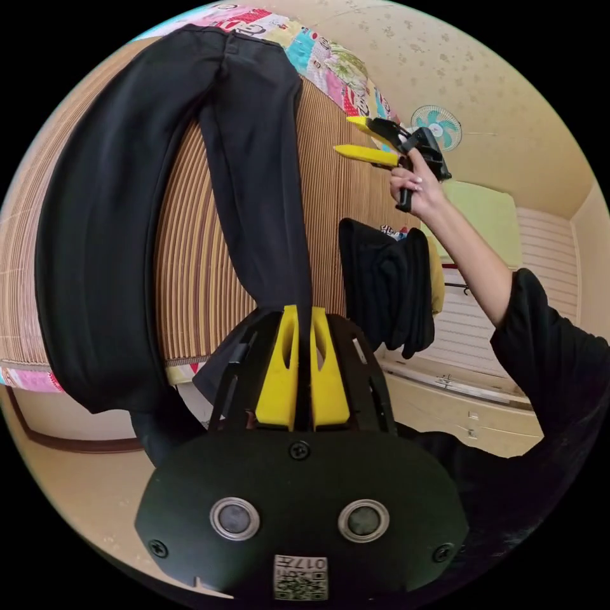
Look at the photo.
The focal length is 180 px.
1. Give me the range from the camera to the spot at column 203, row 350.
0.367 m
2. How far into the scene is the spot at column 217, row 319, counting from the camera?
0.383 m
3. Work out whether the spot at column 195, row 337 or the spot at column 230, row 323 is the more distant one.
the spot at column 230, row 323
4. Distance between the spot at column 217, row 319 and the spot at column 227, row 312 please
0.031 m
